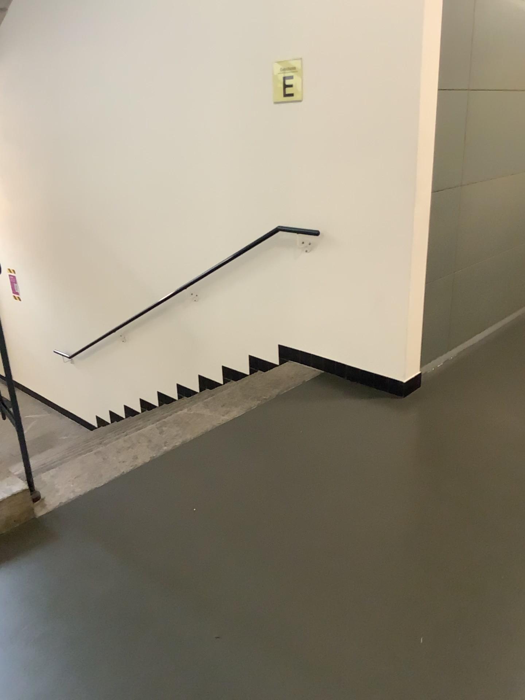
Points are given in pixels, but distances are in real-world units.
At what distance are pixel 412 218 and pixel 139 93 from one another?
2.36 meters

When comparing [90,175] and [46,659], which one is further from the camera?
[90,175]

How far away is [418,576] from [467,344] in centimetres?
226

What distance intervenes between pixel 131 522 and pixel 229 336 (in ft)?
6.93

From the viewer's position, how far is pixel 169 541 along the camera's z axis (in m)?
2.20

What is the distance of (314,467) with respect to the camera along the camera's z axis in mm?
2641

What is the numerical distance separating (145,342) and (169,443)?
2.17 metres

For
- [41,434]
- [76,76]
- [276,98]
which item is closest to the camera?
[41,434]

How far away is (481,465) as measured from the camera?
2.60 metres

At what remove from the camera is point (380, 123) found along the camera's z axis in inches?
115

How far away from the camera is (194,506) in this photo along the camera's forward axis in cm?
241

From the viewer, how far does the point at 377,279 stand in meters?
3.22

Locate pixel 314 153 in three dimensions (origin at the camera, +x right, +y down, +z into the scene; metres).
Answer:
(0.30, -1.06, 3.26)

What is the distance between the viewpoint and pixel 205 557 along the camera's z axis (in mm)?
2111

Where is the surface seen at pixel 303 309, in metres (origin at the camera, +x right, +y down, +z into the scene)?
(0.27, -0.21, 3.68)

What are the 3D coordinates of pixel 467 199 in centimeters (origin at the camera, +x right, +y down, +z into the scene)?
(126, -87, 354)

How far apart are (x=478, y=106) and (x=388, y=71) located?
2.83 feet

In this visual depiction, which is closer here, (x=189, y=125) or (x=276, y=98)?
(x=276, y=98)

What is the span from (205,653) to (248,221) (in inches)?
106

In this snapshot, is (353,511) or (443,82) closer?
(353,511)

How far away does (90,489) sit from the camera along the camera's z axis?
8.32 feet

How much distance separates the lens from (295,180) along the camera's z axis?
342 cm

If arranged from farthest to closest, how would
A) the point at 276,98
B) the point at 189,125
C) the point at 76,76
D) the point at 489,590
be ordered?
1. the point at 76,76
2. the point at 189,125
3. the point at 276,98
4. the point at 489,590
